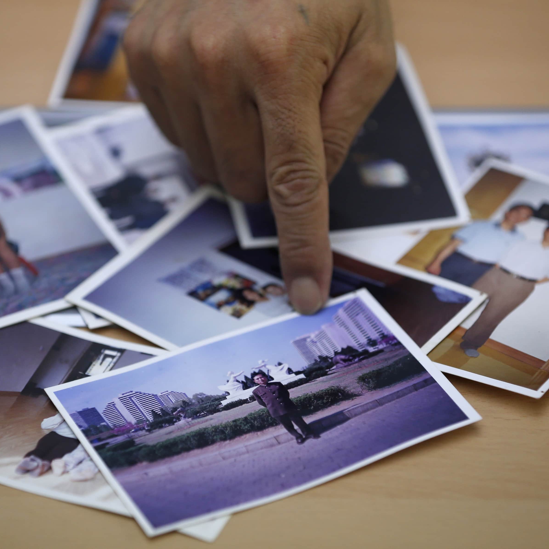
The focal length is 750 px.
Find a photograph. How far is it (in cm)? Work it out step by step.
Position in the image: (263, 413)
Edges: (89, 451), (440, 374)
Size in the image = √((440 − 89)² + (451 − 374)²) = 359 px
Real size ≈ 13.8 cm
Depth = focal length × real size ÷ size in the image = 750 × 13.8 ÷ 359 = 28.8 cm
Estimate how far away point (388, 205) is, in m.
0.38
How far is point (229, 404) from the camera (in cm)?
28.9
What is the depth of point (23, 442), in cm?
28.0
